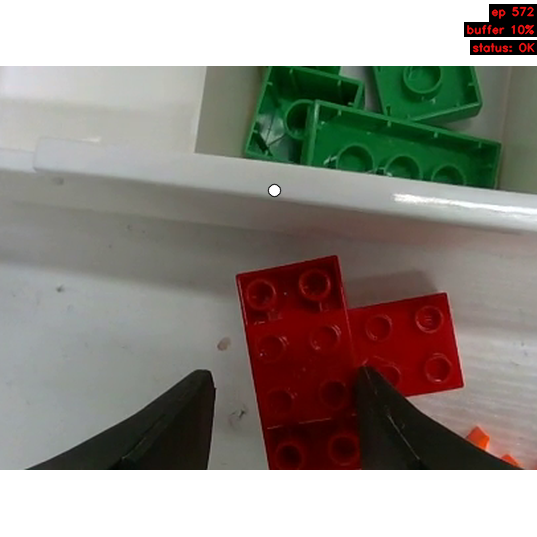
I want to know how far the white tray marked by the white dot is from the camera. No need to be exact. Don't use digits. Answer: ten centimetres
